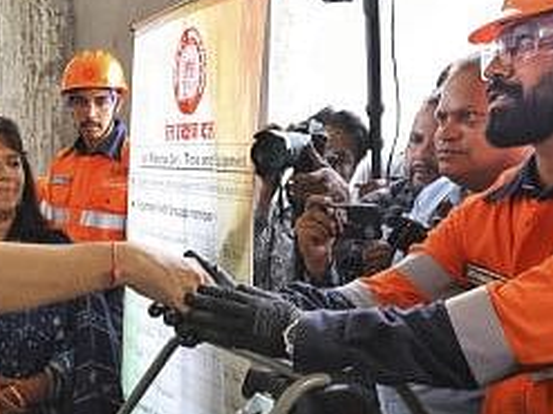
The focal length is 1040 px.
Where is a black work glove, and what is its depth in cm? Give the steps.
Position in the image: (238, 318)
Endpoints: (177, 316), (294, 321)
Span in the image = √((294 − 177)² + (321 − 316)²) = 117 px
True span ≈ 15.5 cm
Distance = focal length × true span / span in the image = 1040 × 15.5 / 117 = 137.8 cm
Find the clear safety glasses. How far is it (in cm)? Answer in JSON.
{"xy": [536, 39], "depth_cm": 142.6}
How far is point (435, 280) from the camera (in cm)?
169.4
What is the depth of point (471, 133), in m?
2.076
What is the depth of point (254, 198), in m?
2.268
